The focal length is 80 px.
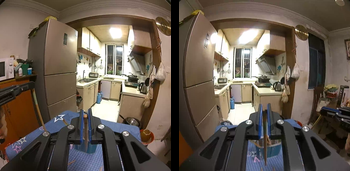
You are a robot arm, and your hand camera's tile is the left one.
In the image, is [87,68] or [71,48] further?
[87,68]

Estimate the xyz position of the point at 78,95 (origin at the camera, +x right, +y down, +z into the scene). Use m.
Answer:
(-0.147, 0.219, 1.756)

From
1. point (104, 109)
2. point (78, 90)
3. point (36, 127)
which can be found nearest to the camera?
point (36, 127)

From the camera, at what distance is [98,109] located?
227.1cm

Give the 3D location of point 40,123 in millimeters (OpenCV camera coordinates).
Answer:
(-709, 586, 1023)

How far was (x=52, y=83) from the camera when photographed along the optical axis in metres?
0.866

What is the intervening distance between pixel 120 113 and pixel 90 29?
2.293 metres

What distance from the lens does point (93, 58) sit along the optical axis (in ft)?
10.739

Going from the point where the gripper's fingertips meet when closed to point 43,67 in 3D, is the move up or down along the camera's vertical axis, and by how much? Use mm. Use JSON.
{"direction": "up", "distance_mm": 236}

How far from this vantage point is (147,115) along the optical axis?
1.023 metres

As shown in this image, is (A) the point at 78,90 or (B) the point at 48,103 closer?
(B) the point at 48,103

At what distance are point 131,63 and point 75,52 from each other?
2.481 metres

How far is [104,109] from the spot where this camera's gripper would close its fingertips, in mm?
2341

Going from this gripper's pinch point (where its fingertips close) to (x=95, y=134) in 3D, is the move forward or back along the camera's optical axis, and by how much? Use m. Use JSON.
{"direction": "back", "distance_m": 0.060}

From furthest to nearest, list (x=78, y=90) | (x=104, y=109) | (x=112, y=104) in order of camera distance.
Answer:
(x=112, y=104), (x=104, y=109), (x=78, y=90)

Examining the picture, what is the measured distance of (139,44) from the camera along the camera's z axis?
41.67 inches

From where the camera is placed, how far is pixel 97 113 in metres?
2.083

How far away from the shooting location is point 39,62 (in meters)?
0.804

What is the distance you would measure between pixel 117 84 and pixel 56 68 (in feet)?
7.633

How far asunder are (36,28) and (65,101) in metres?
1.143

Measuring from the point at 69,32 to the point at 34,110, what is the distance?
1189 millimetres

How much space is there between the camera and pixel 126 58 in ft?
9.274

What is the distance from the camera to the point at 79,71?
2507 mm

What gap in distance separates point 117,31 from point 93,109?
7.957ft

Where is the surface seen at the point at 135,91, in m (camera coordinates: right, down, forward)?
(1.014, 0.103, 1.404)

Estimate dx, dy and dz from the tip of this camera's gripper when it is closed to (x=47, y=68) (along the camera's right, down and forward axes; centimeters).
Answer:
(-40.3, -22.5, 65.5)
